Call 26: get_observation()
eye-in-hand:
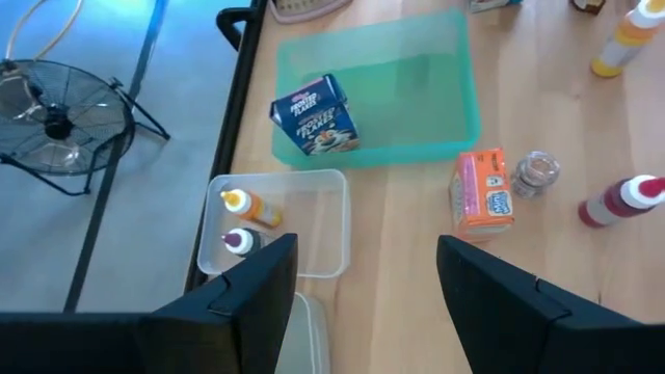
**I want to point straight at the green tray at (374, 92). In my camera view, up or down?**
Move up in the image.

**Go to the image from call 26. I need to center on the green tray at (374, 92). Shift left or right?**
The answer is right.

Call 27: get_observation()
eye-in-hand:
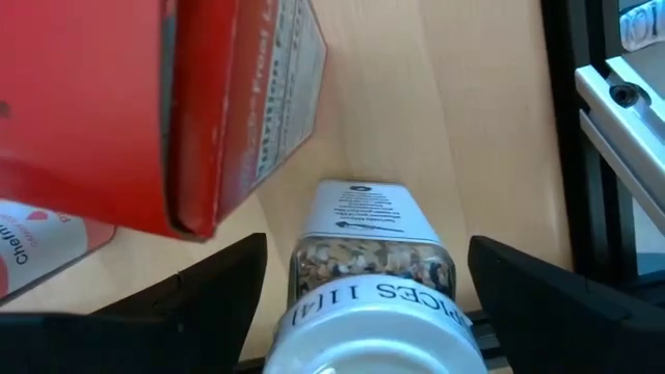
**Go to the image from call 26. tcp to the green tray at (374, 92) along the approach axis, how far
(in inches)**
16.4 inches from the fingertips.

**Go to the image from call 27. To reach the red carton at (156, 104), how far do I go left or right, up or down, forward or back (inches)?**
Approximately 1.1 inches left, 2.0 inches up and 2.5 inches back.

